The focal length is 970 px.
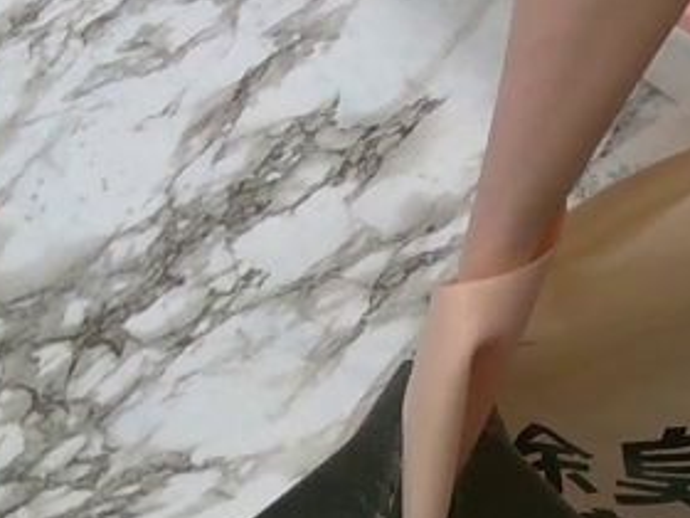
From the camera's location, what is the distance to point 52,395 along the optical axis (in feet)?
1.48

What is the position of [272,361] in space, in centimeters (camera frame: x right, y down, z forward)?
(-3.0, 4.4, 42.4)

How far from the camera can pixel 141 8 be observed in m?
0.59

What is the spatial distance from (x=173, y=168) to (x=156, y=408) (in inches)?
5.29

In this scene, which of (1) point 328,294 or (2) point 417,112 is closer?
(1) point 328,294

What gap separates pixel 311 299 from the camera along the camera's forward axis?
1.430ft

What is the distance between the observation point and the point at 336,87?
1.652 ft

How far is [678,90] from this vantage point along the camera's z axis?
404 mm

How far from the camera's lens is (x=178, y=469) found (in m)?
0.41

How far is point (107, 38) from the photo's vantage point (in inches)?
23.02

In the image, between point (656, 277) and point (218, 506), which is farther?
point (218, 506)

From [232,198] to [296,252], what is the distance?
5.2cm

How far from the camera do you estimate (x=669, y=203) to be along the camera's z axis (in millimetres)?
123

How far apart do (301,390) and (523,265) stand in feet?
1.07

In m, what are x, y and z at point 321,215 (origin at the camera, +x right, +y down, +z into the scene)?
(-0.010, -0.020, 0.460)

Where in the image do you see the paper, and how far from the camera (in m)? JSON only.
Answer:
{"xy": [430, 479], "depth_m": 0.094}

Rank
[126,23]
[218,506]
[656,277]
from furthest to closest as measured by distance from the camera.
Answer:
[126,23]
[218,506]
[656,277]

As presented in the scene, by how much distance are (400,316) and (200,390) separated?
0.302ft
